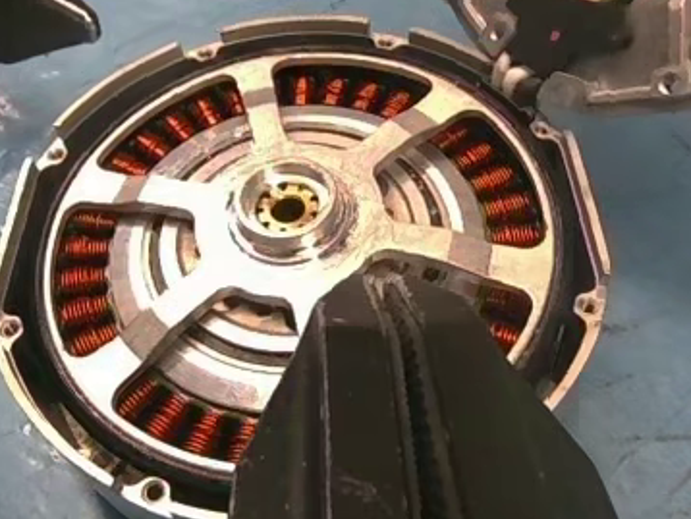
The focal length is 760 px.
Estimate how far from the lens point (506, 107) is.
133mm.
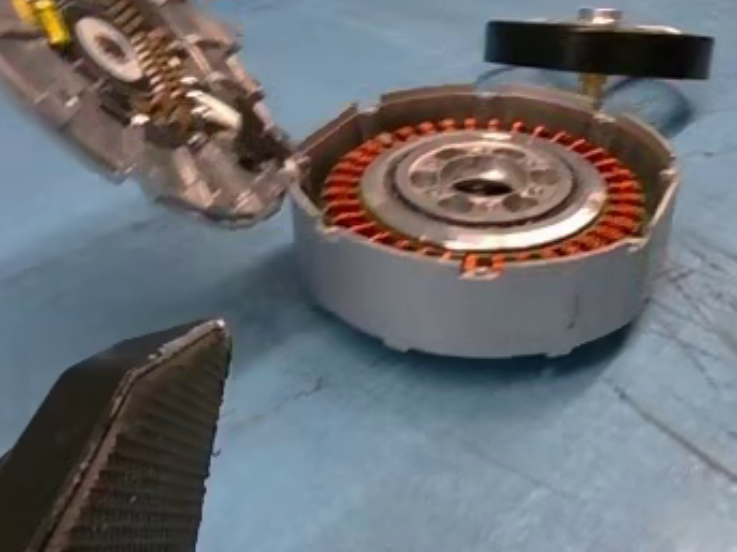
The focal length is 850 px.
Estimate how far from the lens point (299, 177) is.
201mm.
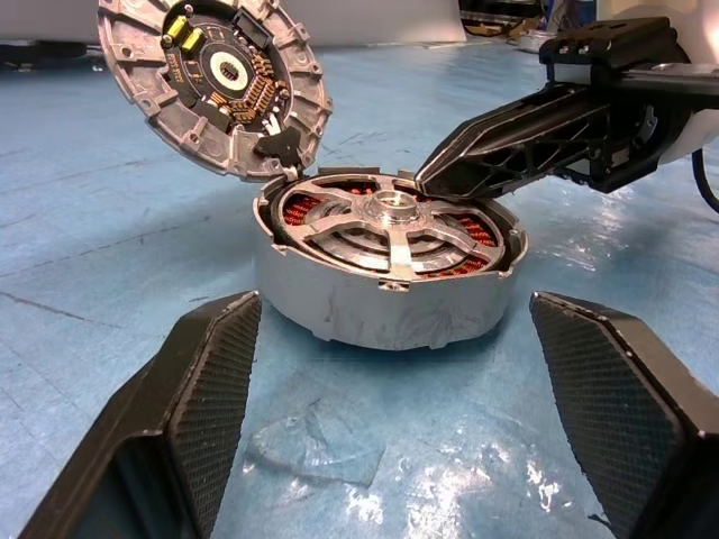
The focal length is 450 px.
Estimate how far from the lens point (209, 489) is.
73mm.
